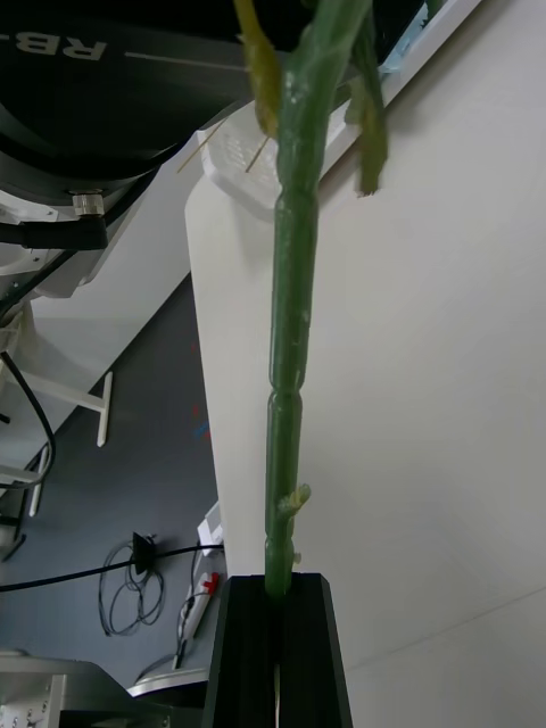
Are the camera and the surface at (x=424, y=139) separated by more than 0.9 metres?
No.

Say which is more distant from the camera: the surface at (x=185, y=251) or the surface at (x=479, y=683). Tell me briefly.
The surface at (x=185, y=251), by depth.

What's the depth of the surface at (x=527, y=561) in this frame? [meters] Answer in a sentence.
The depth is 0.237 metres.

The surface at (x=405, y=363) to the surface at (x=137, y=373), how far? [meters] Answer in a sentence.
The distance is about 2.574 metres.

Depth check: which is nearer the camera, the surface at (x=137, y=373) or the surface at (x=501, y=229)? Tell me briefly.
Closer: the surface at (x=501, y=229)

